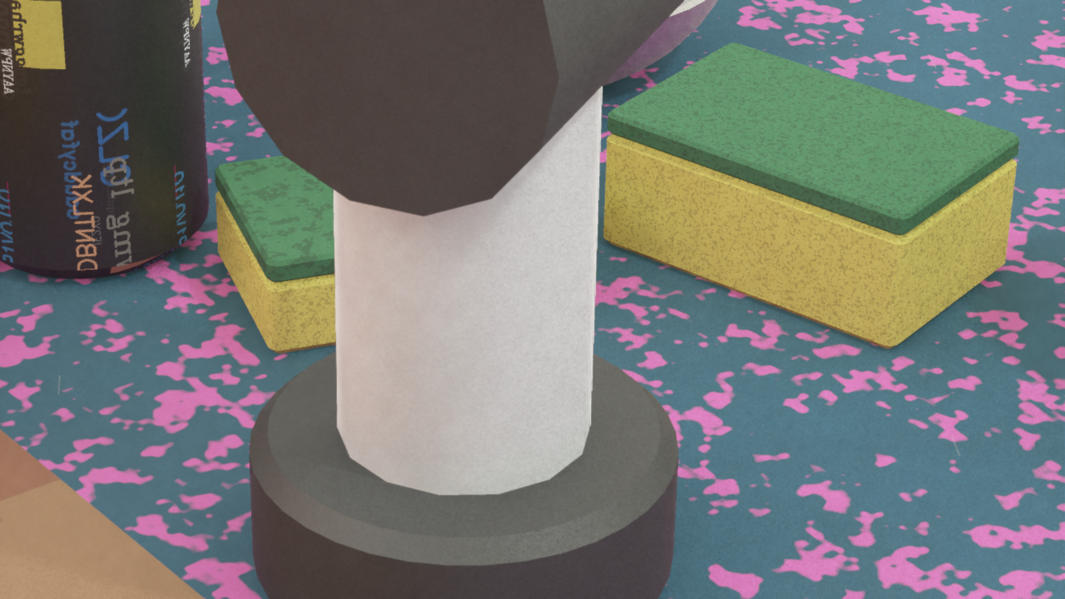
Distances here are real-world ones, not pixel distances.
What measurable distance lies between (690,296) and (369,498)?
0.555 feet

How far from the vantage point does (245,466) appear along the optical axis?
2.160 feet

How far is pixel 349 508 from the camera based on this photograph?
582mm

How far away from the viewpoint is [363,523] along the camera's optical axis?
0.58 m

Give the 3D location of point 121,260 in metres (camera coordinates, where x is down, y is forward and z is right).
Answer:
(-0.010, 0.726, -0.105)

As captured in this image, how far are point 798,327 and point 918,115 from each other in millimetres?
67

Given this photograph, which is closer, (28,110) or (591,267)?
(591,267)

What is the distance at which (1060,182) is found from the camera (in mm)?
791

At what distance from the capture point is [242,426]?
2.209ft

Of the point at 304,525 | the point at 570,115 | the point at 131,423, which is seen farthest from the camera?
the point at 131,423

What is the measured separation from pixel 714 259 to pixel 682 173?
0.02 m

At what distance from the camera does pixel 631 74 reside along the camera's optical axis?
825 mm

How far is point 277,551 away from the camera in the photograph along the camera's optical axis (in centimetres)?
59.6

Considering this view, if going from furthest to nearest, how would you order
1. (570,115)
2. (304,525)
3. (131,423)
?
(131,423) → (304,525) → (570,115)

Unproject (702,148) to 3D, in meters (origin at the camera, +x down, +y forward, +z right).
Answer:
(-0.038, 0.720, 0.043)

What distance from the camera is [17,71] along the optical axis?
698 millimetres

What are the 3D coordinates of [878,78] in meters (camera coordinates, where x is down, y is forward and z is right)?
(-0.066, 0.847, 0.103)

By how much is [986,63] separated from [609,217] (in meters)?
0.17

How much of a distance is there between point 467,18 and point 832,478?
18.7 cm

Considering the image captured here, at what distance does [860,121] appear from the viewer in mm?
734

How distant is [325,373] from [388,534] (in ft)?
0.21

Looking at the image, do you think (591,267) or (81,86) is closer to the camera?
(591,267)
